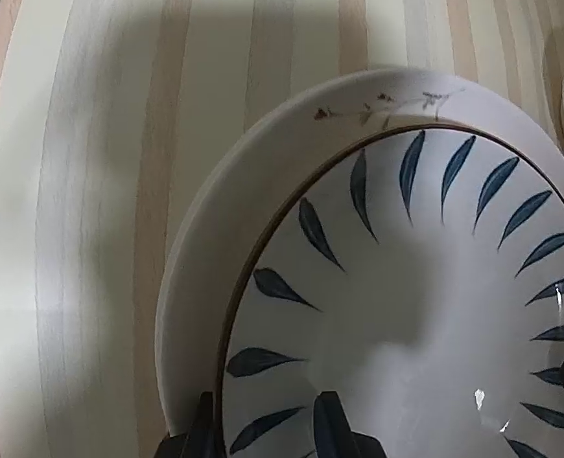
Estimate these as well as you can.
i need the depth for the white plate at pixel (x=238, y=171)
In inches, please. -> 4.1 inches.
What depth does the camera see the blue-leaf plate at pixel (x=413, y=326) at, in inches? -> 5.7 inches.
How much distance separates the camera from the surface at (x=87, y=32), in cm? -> 13.3 centimeters.
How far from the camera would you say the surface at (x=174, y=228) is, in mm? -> 139 millimeters.
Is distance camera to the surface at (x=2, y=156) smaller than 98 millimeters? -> Nope.
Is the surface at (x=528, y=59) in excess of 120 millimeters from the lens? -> Yep.
